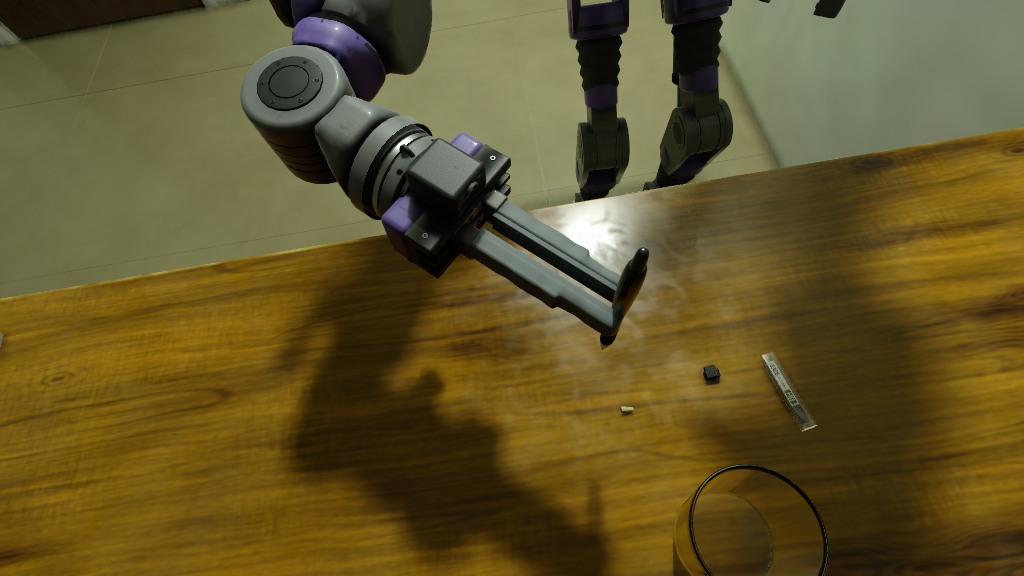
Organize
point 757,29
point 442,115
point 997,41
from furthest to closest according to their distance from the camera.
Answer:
point 442,115, point 757,29, point 997,41

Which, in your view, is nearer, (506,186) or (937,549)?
(506,186)

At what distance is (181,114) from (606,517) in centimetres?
204.8

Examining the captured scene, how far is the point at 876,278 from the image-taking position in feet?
1.59

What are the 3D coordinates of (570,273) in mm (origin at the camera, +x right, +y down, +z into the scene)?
(36, -9, 322)

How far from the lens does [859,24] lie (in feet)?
3.48

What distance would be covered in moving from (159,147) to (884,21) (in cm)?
205.0

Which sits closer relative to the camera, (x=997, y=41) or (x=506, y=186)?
(x=506, y=186)

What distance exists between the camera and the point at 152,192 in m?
1.69

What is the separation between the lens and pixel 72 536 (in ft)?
1.48

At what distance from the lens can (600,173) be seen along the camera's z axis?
1.15 meters

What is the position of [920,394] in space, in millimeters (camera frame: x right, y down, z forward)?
(336, 88, 433)

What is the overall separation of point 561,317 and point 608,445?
12.4cm

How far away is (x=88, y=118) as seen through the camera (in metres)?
1.89

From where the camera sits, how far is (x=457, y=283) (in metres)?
0.53

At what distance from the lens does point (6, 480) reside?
48.2 cm

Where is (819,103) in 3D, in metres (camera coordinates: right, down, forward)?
(0.722, -0.433, 1.238)

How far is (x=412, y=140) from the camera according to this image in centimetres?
32.1

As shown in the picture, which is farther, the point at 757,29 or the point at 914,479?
the point at 757,29

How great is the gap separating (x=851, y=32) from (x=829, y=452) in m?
1.04

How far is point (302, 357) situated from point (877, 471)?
0.50 meters

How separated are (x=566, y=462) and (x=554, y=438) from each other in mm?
22

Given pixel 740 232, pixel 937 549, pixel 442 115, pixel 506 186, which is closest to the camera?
pixel 506 186
